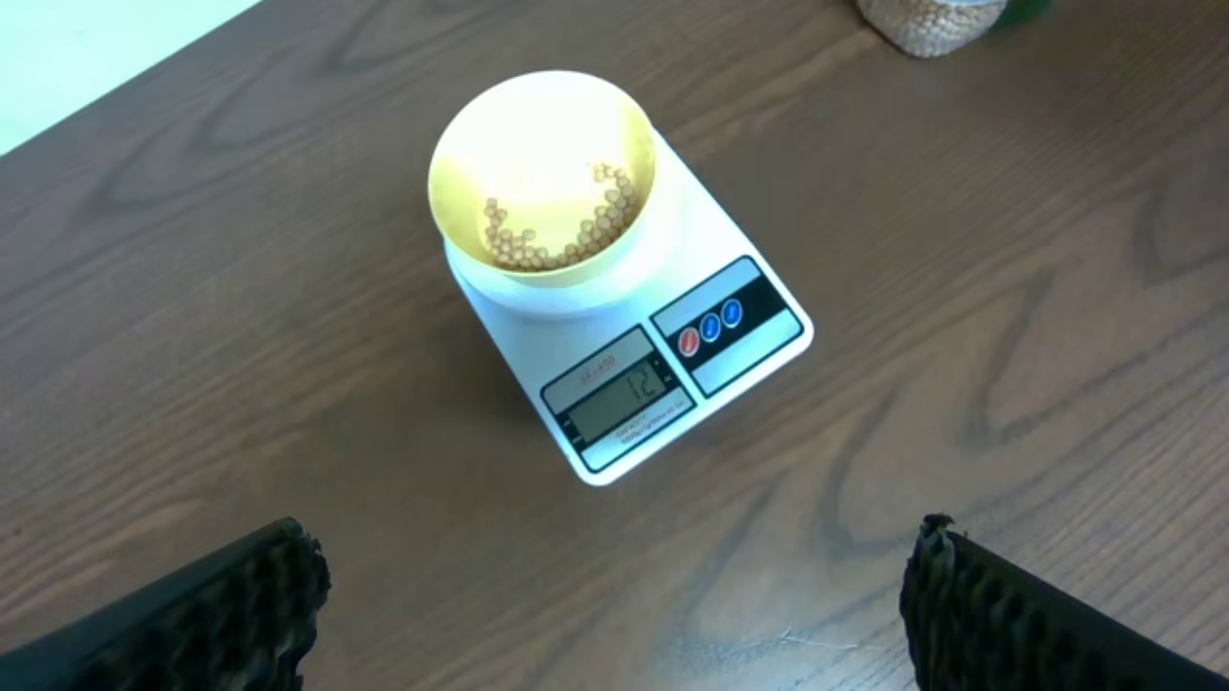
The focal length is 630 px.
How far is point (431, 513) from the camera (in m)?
0.35
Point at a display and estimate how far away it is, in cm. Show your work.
Location: (634, 390)
Endpoints: (576, 428), (656, 374)
Size in pixels = sqrt((656 - 576)^2 + (428 - 374)^2) = 97 px
Real size: about 5.2 cm
Distance from the camera = focal length * real size / size in pixels = 630 * 5.2 / 97 = 33.8 cm
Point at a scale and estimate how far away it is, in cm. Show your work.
Location: (634, 348)
Endpoints: (513, 374), (737, 225)
Size in pixels = sqrt((737 - 513)^2 + (374 - 225)^2) = 269 px
Real size: about 15.2 cm
Distance from the camera = focal length * real size / size in pixels = 630 * 15.2 / 269 = 35.6 cm
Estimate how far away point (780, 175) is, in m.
0.39
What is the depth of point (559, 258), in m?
0.34
